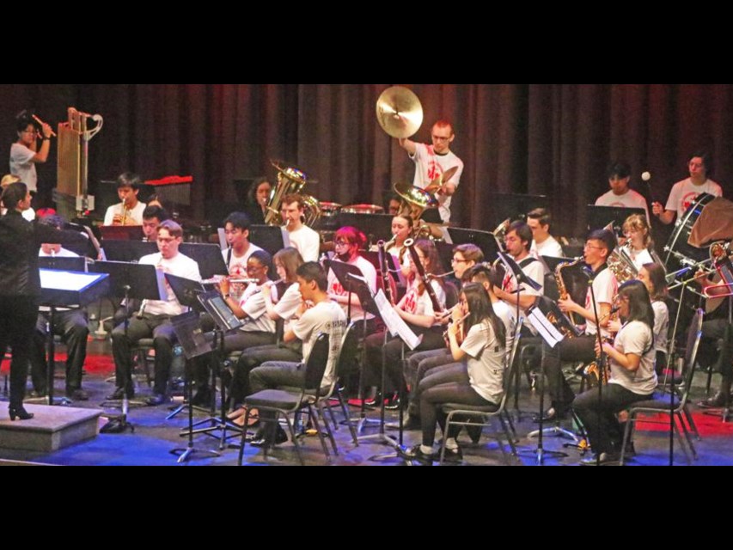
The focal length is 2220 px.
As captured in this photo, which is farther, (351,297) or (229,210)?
(229,210)

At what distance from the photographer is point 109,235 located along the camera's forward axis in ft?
67.1

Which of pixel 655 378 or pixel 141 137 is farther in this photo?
pixel 141 137

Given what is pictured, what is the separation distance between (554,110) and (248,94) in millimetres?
5830

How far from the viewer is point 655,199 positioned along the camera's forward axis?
23290 mm

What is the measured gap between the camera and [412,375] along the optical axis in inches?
644

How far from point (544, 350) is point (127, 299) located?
371cm

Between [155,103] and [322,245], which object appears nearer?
[322,245]

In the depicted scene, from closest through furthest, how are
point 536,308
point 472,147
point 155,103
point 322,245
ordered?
1. point 536,308
2. point 322,245
3. point 472,147
4. point 155,103

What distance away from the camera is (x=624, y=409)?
14403mm

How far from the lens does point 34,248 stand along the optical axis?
587 inches

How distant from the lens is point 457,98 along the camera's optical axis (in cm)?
2551

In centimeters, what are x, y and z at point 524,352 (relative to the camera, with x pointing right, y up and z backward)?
(124, -61, -1739)

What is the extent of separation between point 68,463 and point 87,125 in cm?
1620

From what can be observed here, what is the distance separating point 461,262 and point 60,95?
16.5 metres

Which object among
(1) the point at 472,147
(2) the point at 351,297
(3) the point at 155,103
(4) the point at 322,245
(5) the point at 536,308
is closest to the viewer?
(5) the point at 536,308

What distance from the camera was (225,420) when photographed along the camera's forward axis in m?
16.1

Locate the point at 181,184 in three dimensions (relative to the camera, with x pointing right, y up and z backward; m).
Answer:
(-2.20, 1.08, -26.38)

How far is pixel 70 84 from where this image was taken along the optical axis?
31.4 m

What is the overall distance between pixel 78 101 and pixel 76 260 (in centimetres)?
1366

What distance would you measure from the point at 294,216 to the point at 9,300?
5.02 metres

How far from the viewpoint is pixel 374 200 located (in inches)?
1061

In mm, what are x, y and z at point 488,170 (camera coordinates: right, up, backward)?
(1379, 1180, -25028)
